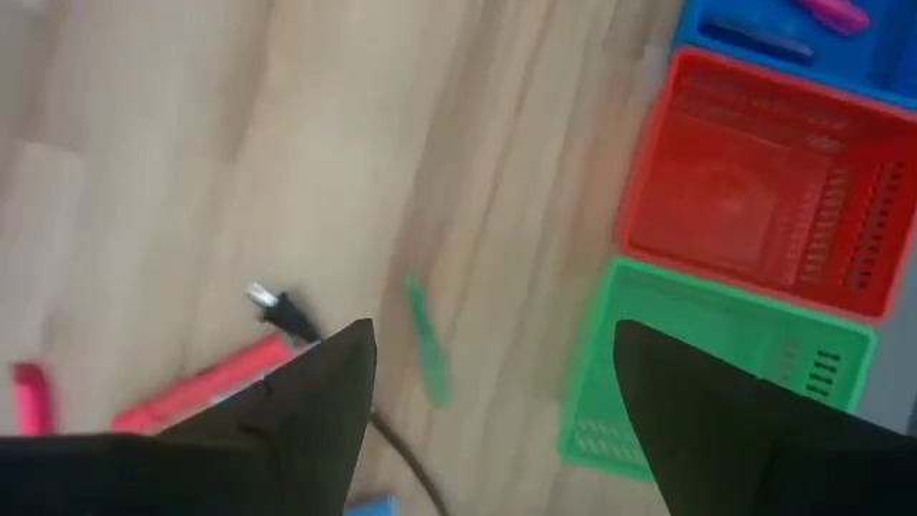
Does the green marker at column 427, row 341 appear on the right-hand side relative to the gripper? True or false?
false
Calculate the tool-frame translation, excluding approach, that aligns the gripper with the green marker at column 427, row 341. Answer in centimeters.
2.8 centimeters left, 9.8 centimeters down
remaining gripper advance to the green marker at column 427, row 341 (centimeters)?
16.7 centimeters
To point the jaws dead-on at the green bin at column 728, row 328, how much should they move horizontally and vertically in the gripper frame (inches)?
6.7 inches right, 3.6 inches down
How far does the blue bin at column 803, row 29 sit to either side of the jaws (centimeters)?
21.5 centimeters right
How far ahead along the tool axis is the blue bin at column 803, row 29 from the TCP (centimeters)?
23.5 centimeters
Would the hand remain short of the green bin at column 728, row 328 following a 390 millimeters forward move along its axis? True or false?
false
